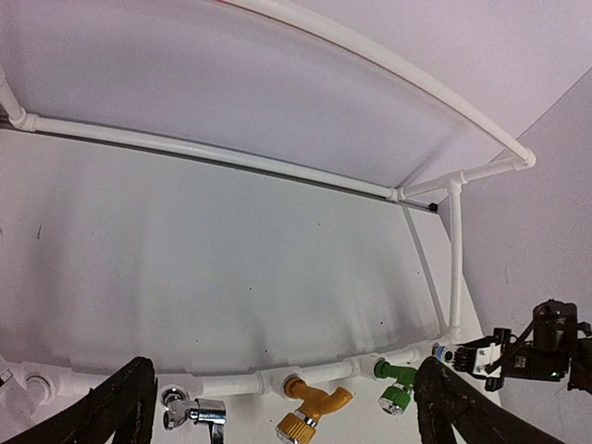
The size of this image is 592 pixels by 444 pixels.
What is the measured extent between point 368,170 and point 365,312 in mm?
354

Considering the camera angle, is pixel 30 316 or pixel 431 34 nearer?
pixel 30 316

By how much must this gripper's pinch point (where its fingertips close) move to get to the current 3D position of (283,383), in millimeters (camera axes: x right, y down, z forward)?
(-6, 155, 259)

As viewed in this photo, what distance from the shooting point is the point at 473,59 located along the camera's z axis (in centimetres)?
49.0

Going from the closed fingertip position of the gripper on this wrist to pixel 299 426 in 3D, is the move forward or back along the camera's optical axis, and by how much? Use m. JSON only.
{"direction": "forward", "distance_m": 0.181}

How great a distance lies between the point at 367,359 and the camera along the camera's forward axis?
0.44 metres

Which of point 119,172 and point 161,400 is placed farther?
point 119,172

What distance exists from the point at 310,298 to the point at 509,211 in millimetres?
609

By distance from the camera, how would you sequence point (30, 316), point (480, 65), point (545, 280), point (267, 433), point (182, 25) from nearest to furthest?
1. point (30, 316)
2. point (267, 433)
3. point (182, 25)
4. point (480, 65)
5. point (545, 280)

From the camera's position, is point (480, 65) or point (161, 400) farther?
point (480, 65)

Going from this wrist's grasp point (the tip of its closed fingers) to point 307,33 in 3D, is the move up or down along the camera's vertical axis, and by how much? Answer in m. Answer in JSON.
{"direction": "up", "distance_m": 0.215}

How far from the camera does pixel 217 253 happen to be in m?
0.48

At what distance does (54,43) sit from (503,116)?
3.098 ft

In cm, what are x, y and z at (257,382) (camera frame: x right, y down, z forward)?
(-3.9, 21.4, 36.7)

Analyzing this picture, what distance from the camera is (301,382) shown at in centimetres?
35.3

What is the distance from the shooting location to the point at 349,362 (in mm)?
445

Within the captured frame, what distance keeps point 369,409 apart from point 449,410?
459 mm

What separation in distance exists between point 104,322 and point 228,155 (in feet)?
1.23

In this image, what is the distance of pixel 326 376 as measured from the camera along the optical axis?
0.41m

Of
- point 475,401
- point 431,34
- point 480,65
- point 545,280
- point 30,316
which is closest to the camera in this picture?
point 475,401

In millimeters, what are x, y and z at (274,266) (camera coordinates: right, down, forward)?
(-23, 83, 514)

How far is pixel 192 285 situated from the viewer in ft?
1.41

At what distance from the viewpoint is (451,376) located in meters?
0.08

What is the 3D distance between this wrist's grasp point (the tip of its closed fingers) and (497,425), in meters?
0.07

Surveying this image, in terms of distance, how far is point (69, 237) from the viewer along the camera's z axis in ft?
1.22

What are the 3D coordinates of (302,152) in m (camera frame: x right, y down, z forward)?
(0.032, -0.137, 0.663)

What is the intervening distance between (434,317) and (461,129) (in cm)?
44.4
